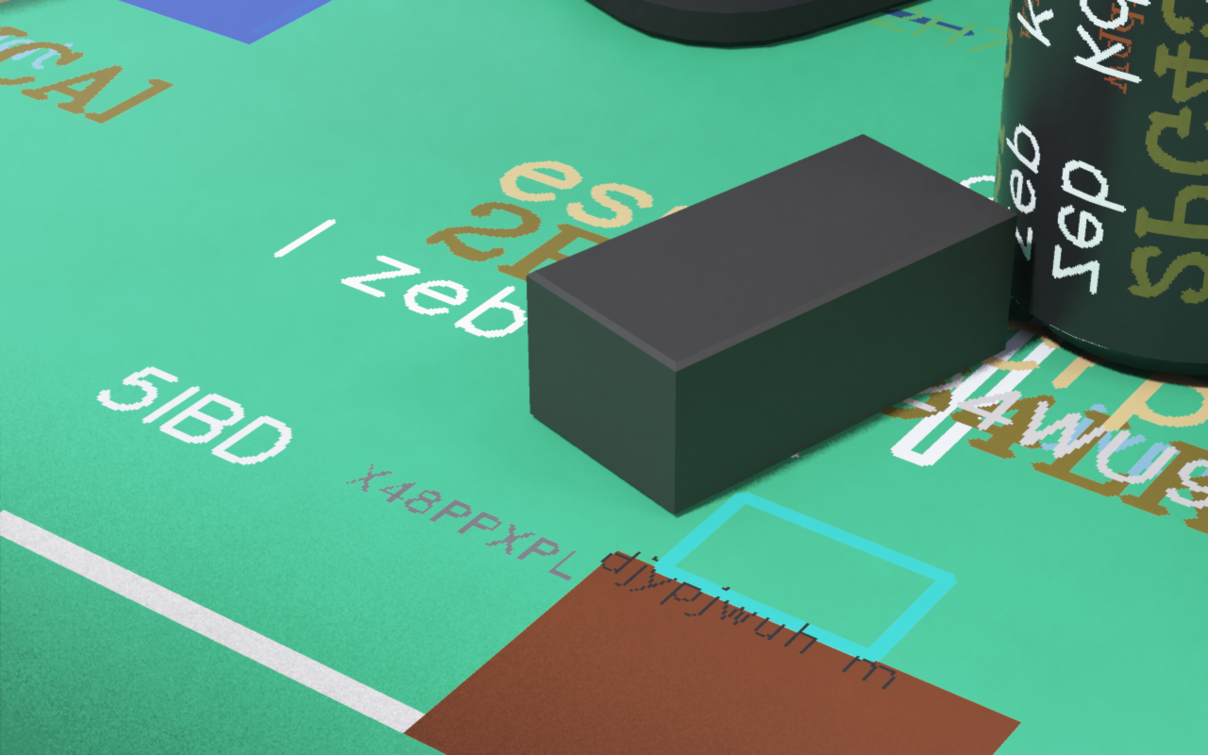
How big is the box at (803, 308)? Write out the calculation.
True span ≈ 7.7 cm
Edge pixels: (539, 419), (1017, 220)
Apparent span = √((1017 − 539)² + (419 − 220)²) = 518 px
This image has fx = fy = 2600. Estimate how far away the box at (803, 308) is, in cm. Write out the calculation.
Depth = focal length × true span ÷ apparent span = 2600 × 7.7 ÷ 518 = 38.6 cm
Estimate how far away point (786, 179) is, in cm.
39.7
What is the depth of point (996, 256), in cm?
39.0
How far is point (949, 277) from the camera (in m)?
0.385
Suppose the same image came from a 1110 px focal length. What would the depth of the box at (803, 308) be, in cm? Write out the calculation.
Depth = focal length × true span ÷ apparent span = 1110 × 7.7 ÷ 518 = 16.5 cm
